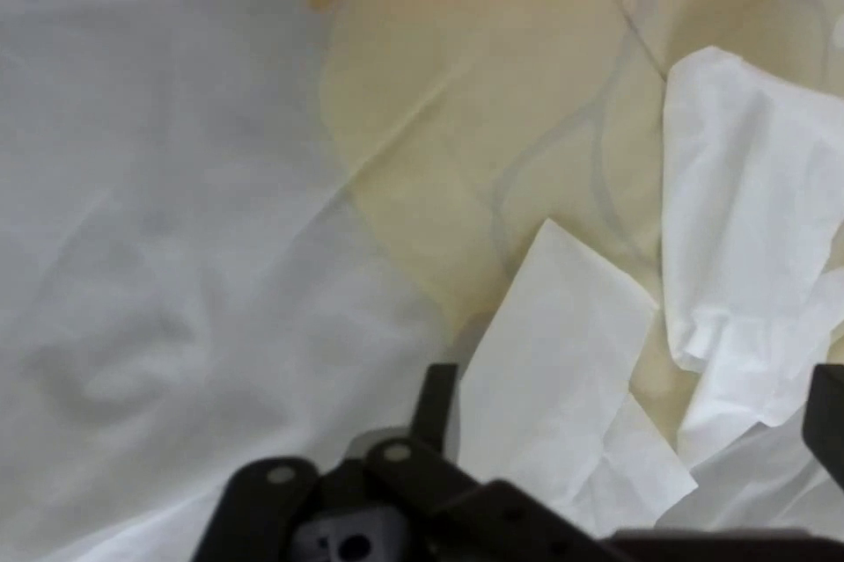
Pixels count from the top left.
Input: Width of the crumpled paper napkin near (754, 221) please. Answer in millimeters. Return JSON.
Output: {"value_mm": 60}
Input: how long the crumpled paper napkin near (754, 221) is? Answer in millimeters. Return JSON.
Output: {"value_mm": 137}
Input: Estimate how far from the lens the flat-folded paper napkin near (556, 360) is. Answer in millimeters. Return JSON.
Output: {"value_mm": 236}
Input: How far does the crumpled paper napkin near (754, 221) lie from the point of view of this shot? Answer in millimeters. Return JSON.
Output: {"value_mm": 232}
